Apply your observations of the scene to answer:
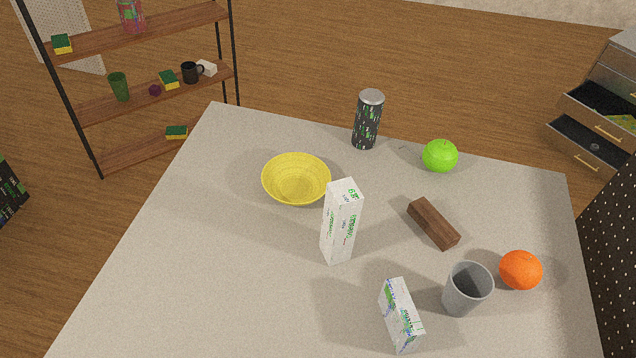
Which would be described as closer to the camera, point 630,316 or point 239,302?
point 239,302

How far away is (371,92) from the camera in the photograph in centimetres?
86.7

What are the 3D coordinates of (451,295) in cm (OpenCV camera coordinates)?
(20.5, 18.0, 66.2)

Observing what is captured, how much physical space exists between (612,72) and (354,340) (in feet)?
7.225

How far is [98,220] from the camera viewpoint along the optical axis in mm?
1850

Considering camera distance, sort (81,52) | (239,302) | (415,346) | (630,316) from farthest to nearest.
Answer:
(81,52), (630,316), (239,302), (415,346)

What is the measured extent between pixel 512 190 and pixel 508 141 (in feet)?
5.333

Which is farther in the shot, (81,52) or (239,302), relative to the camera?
(81,52)

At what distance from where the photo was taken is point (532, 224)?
2.759 feet

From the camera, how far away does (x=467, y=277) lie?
0.697m

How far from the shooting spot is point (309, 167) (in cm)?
87.8

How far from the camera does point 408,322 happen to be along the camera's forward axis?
24.18 inches

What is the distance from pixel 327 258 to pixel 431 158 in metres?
0.311

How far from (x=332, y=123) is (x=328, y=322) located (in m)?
1.779

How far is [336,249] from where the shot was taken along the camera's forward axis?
28.05 inches

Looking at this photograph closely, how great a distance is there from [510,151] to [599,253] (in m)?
1.500

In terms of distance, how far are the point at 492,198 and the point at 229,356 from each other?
58.9 cm

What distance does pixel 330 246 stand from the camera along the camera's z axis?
70.8cm

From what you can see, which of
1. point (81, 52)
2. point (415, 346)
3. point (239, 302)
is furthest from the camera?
point (81, 52)

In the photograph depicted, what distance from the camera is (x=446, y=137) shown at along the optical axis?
7.746ft

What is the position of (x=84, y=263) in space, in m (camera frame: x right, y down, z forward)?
(-0.931, 0.338, 1.710)

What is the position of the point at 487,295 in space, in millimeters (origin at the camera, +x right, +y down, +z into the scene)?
(250, 173, 635)
